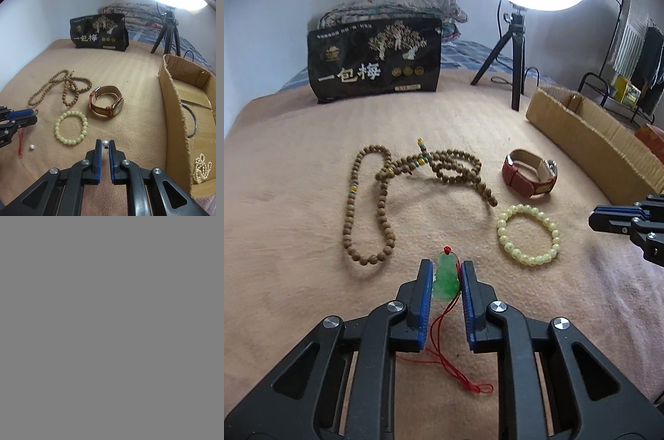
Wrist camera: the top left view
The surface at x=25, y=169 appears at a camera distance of 4 inches.
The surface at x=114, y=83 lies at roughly 9 inches from the camera.
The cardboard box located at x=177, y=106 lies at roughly 4 inches from the camera.
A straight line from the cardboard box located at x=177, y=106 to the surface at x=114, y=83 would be 6 inches long.
